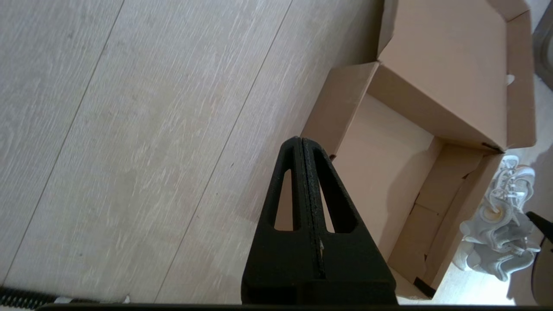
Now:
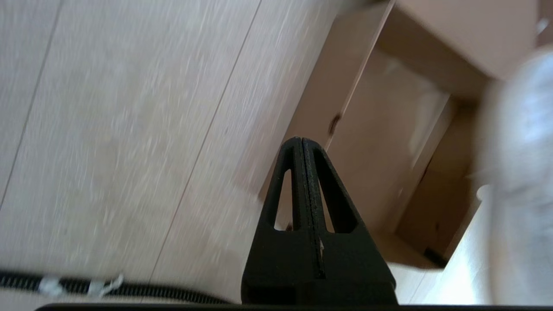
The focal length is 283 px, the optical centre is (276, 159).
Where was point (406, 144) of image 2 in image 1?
[395, 179]
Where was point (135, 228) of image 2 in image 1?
[144, 252]
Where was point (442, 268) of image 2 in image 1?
[430, 296]
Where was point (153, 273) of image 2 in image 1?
[158, 296]
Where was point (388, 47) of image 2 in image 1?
[379, 95]
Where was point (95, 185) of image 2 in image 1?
[112, 212]
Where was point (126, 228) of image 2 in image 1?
[136, 252]
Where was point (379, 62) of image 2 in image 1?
[370, 107]
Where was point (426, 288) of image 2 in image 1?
out of view
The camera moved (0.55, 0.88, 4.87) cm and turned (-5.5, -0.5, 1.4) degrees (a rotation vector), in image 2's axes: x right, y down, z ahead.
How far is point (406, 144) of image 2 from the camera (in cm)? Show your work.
In image 1: (395, 179)
Lens distortion: small
Corrected for the turn = (395, 179) rotated by (5.5, 0.5, -1.4) degrees = (398, 149)
Shift in x = 398 - 406 = -8 px, too small to triangulate
Estimated depth ≈ 55.3 cm
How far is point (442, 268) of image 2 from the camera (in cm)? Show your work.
In image 1: (430, 296)
Lens distortion: small
Corrected for the turn = (430, 296) rotated by (5.5, 0.5, -1.4) degrees = (430, 261)
Shift in x = 430 - 442 = -12 px
Pixels from centre = 430 - 276 = 154 px
Depth = (focal length * move right - pixels from centre * move ahead) / shift = (283 * 0.55 - 154 * 4.87) / (-12) = (155.65 - 749.98) / (-12) = -594.33 / (-12) = 49.5 cm
